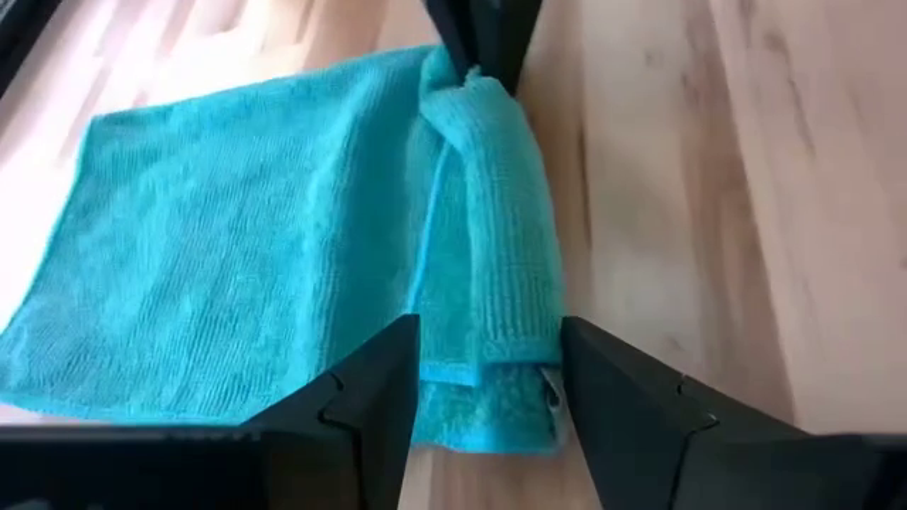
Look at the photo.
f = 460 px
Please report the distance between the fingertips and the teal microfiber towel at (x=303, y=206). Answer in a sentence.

The gap from the gripper tips to the teal microfiber towel at (x=303, y=206) is around 3.7 in.

